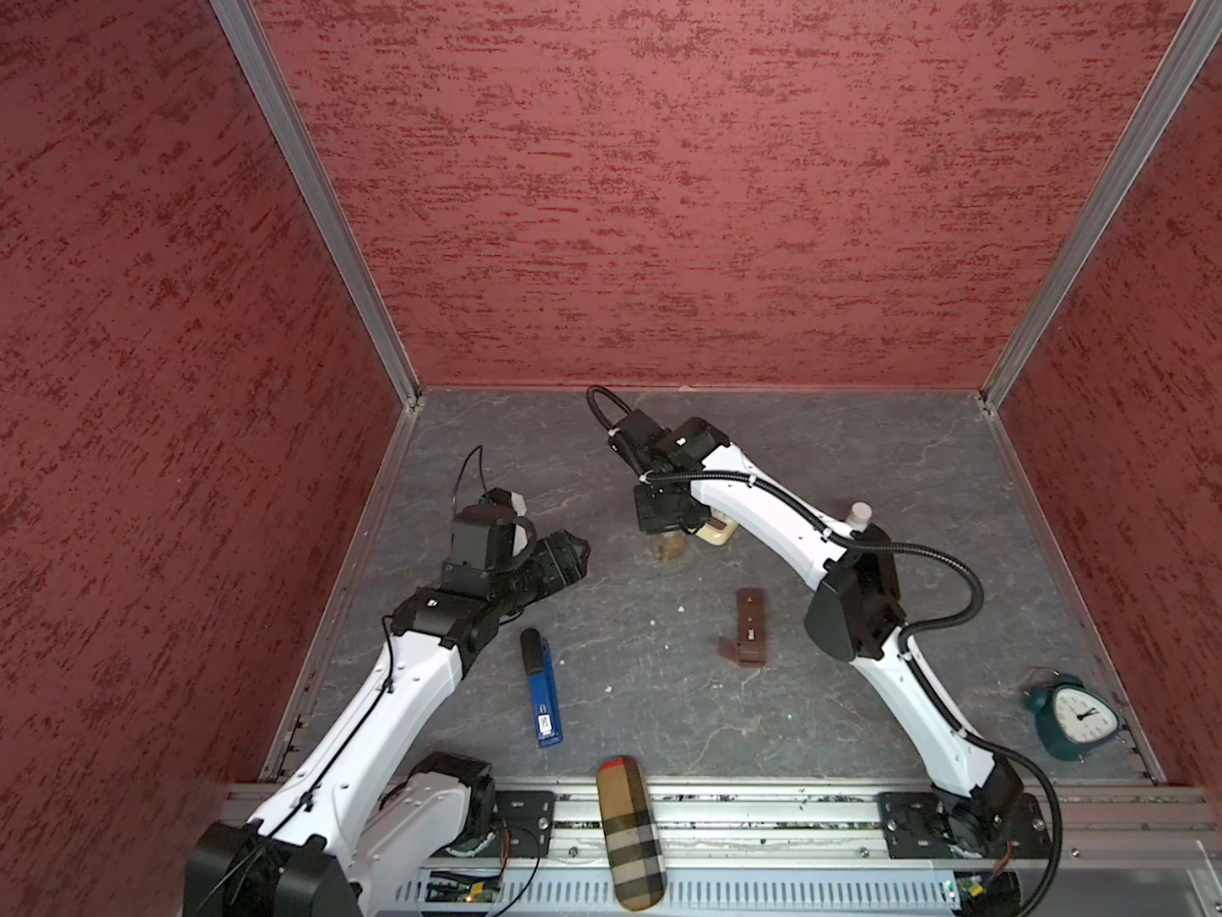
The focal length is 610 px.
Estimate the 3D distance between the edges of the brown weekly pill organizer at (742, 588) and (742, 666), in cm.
11.4
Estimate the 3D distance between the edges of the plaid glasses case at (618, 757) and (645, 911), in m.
0.161
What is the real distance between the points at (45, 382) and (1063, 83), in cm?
120.2
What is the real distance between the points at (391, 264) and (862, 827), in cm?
111.4
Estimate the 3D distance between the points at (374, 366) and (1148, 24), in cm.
128.6
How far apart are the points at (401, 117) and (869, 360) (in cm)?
89.4
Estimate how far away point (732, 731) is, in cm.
83.2
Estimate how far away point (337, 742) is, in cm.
46.3
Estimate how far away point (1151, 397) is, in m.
0.864
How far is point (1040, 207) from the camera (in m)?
0.961
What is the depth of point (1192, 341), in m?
0.795
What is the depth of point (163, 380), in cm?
67.4
